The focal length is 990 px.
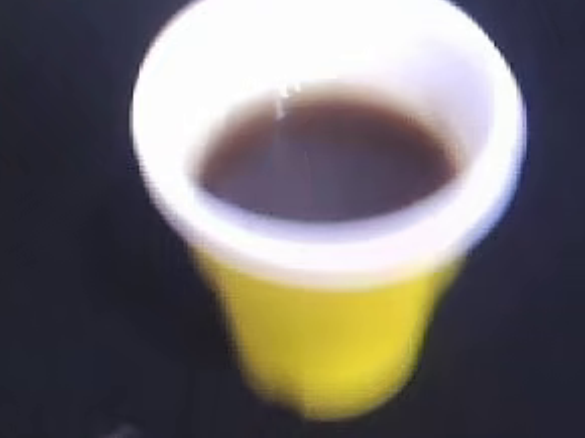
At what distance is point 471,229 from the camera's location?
173 millimetres

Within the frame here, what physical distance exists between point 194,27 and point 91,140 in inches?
3.87

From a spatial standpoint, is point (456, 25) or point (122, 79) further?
point (122, 79)

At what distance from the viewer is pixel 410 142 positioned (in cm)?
20.4

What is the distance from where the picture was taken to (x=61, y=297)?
258mm

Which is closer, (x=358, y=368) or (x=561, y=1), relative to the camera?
(x=358, y=368)

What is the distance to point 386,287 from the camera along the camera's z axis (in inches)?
6.98

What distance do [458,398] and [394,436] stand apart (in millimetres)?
19

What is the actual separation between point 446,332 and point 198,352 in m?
0.062

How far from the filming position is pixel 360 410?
237mm

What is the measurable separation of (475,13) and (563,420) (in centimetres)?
13.7

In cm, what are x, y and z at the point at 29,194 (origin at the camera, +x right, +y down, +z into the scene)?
(-7.1, -0.6, 27.6)

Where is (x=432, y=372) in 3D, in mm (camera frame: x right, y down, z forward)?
(34, 38, 241)

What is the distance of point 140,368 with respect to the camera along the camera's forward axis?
245 millimetres

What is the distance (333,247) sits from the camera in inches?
6.64

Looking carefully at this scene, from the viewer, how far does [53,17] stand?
0.314m
